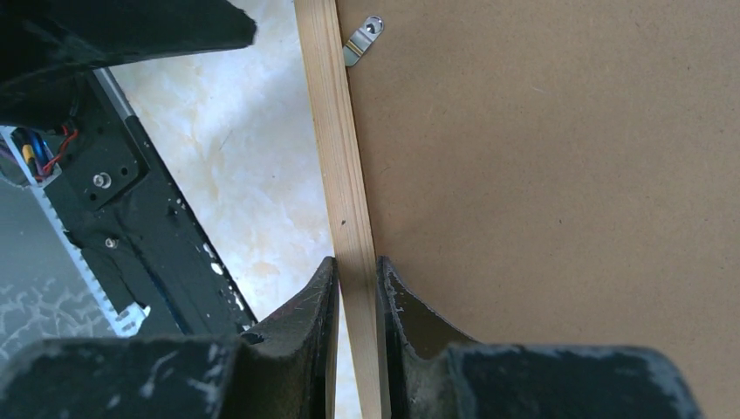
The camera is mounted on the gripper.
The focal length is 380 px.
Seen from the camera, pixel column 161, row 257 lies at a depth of 0.319 metres.
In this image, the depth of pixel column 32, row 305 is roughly 0.352 metres.
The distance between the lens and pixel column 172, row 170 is 0.310 metres.
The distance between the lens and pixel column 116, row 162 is 0.312 metres.
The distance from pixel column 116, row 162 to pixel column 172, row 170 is 0.048 metres.
